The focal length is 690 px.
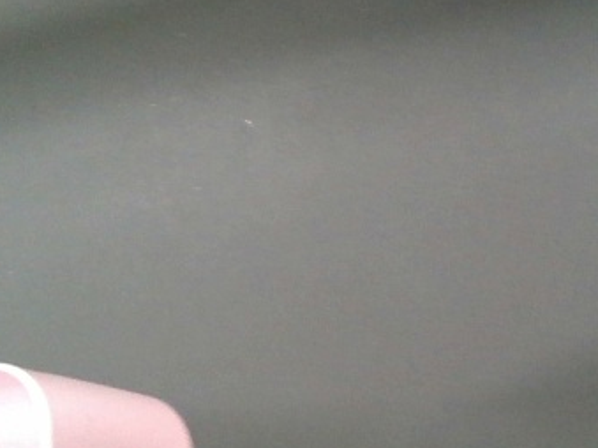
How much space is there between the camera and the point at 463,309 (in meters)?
0.612

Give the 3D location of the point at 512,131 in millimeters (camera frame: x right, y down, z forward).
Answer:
(189, -82, 590)

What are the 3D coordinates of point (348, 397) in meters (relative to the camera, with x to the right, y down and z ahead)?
(0.048, 0.167, 0.652)

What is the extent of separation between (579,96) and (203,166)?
1.178 feet

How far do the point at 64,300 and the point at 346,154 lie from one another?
341 mm

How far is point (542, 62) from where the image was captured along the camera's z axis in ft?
1.899

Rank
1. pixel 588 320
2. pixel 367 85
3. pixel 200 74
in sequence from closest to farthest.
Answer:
pixel 588 320
pixel 367 85
pixel 200 74

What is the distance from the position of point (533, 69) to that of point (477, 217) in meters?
0.139

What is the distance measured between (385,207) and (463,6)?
19.3cm

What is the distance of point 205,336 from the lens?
0.698 metres

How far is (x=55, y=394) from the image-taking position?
311 mm

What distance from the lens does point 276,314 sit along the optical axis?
2.205 feet

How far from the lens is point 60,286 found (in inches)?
29.51

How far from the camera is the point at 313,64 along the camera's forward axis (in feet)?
2.125

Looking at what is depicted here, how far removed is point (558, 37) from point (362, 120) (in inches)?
7.41

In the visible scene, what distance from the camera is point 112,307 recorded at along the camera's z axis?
2.398 feet

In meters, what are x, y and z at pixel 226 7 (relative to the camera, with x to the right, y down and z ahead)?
(-0.067, -0.206, 0.673)

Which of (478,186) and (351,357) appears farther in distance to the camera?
(351,357)

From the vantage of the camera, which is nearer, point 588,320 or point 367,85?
point 588,320

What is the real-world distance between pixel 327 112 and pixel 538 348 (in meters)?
0.292

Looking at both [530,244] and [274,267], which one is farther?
[274,267]

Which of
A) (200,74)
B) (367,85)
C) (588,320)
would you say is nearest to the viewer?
(588,320)

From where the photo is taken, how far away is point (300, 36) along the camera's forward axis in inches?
25.60
